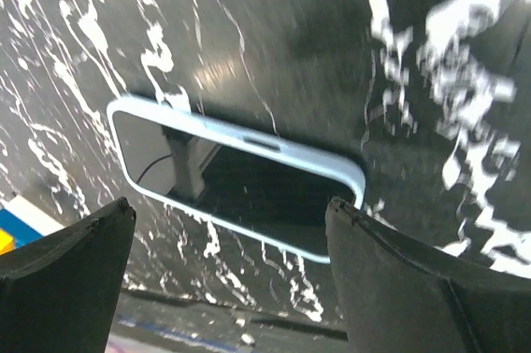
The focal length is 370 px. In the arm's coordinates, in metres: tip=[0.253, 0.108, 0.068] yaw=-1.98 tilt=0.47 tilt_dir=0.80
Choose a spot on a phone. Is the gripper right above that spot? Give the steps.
Phone: pixel (264, 186)
Going straight down, the gripper lands at: (271, 140)
Error right in the image ≈ -0.001 m
Error up in the image ≈ -0.029 m
Image right, in the arm's axes = (cos(yaw), sin(yaw)) = (cos(-1.98), sin(-1.98)) = (-0.398, -0.917)
Image up, in the arm's axes = (-sin(yaw), cos(yaw)) = (0.917, -0.398)
Move = error right × image right + error up × image up = -0.001 × (-0.398, -0.917) + (-0.029) × (0.917, -0.398) = (-0.026, 0.012) m
Target = tip + move = (0.253, 0.108) + (-0.026, 0.012) = (0.227, 0.120) m
Distance to move = √((-0.026)² + 0.012²) = 0.029 m
Lined up (within 0.02 m)? 0.029 ≥ 0.02, so no
